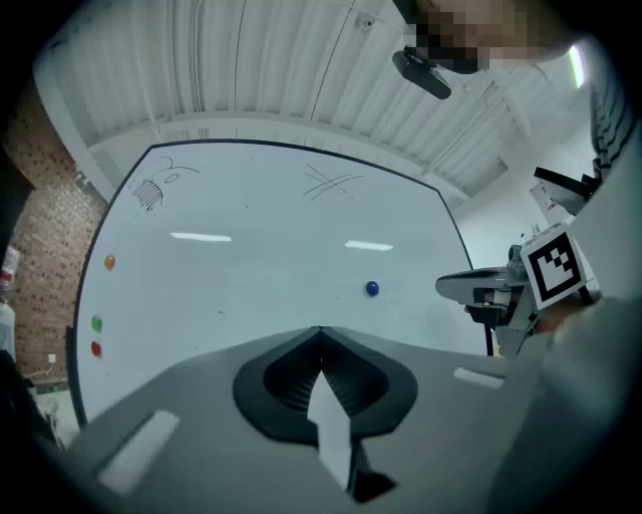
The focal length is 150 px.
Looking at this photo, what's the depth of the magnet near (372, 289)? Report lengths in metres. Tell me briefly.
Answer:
The z-distance from the camera to the magnet near (372, 289) is 0.285 metres.
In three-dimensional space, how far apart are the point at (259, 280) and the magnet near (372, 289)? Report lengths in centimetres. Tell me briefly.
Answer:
The distance from the point at (259, 280) to the magnet near (372, 289) is 21.0 centimetres.
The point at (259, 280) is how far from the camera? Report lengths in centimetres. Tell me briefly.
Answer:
The camera sees the point at (259, 280) at a depth of 24.0 centimetres.
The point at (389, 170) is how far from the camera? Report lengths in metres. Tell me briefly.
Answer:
Relative to the camera, the point at (389, 170) sits at a depth of 0.526 metres.
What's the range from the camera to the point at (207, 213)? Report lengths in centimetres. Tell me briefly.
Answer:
From where the picture was taken, the point at (207, 213) is about 25.6 centimetres away.
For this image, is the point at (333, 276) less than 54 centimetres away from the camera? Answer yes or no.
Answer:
Yes
